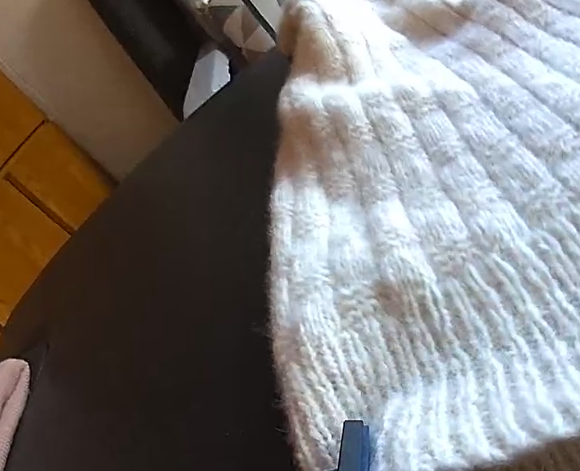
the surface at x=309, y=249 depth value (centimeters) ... 17.4
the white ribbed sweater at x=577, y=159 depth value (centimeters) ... 13.6
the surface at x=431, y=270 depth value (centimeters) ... 14.1
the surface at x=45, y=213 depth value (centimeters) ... 120.0
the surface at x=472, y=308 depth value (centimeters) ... 12.6
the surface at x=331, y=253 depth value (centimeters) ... 16.8
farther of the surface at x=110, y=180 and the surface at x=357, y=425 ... surface at x=110, y=180
